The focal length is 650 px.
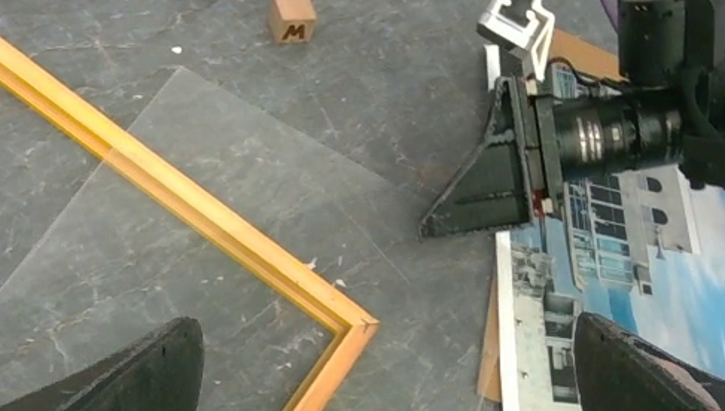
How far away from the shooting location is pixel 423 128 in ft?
1.833

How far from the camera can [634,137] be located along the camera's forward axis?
423 millimetres

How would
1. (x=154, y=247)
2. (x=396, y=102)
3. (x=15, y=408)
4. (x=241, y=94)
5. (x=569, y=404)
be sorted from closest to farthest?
1. (x=15, y=408)
2. (x=154, y=247)
3. (x=569, y=404)
4. (x=241, y=94)
5. (x=396, y=102)

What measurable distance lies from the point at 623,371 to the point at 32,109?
45.1cm

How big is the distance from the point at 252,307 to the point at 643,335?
1.068ft

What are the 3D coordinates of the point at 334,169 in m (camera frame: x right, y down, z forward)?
(-0.021, -0.028, 0.511)

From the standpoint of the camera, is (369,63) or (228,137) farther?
(369,63)

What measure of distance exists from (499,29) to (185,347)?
1.213 feet

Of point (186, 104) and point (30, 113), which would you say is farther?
point (186, 104)

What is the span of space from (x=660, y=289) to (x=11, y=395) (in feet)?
1.644

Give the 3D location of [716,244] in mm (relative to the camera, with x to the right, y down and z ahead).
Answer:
(342, 38, 601)

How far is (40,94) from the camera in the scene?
449mm

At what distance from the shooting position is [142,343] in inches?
4.89

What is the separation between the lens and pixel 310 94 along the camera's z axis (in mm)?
538

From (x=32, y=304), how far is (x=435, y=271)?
0.906ft

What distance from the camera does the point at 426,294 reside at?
48.4 centimetres

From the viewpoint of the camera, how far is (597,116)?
16.81 inches

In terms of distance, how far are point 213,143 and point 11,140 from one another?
0.132 m

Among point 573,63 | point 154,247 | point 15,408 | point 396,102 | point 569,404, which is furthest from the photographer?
point 573,63

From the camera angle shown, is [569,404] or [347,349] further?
[569,404]

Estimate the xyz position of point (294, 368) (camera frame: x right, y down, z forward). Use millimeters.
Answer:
(-45, 109, 427)

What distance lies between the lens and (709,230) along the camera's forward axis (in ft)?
1.985

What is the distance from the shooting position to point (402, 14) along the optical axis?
0.616 m
